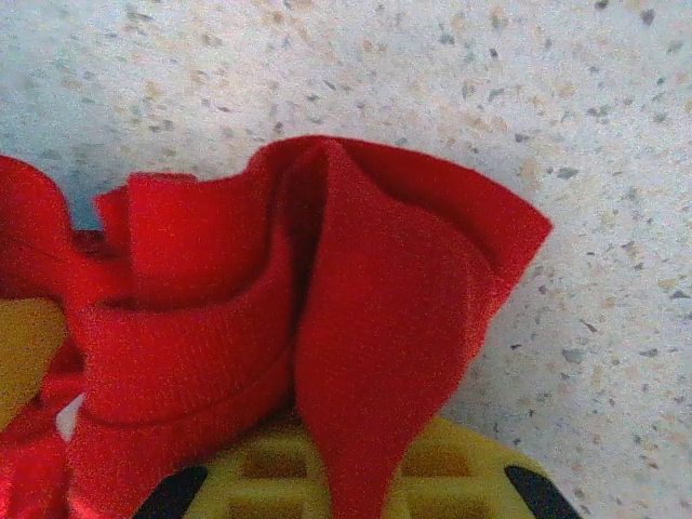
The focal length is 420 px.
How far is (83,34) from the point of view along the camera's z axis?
11.0 cm

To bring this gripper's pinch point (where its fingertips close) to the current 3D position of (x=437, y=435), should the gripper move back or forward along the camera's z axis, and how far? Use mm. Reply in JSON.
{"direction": "back", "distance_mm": 20}

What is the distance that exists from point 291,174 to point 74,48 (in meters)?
0.077

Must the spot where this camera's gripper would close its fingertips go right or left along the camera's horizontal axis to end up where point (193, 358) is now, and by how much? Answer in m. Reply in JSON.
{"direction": "left", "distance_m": 0.028}

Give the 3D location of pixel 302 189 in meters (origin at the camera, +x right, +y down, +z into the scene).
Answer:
(-0.009, -0.015, 0.087)

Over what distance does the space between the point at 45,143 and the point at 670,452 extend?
174 millimetres

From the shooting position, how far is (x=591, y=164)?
8.5 centimetres

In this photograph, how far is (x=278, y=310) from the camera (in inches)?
3.09

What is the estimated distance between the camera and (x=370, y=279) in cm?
7.2

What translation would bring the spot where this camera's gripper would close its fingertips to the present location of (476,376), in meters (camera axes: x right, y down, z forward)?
(0.028, -0.009, 0.004)

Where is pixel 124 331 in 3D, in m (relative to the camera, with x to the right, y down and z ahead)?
(-0.038, 0.011, 0.071)

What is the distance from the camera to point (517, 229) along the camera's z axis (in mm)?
84

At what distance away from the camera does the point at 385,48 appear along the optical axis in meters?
0.092

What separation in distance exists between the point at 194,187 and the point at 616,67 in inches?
3.30

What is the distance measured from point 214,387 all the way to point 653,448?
9.2 cm

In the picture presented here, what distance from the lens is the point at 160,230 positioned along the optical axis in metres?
0.076

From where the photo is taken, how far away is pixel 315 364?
7.4cm

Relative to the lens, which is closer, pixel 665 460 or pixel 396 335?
pixel 396 335

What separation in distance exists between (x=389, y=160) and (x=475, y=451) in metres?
0.058

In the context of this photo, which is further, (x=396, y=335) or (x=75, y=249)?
(x=75, y=249)

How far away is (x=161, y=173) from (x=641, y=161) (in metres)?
0.111

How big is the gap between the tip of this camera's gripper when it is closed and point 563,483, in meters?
0.051

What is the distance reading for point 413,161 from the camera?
88 mm

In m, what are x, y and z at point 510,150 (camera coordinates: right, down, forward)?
(0.034, -0.024, 0.089)
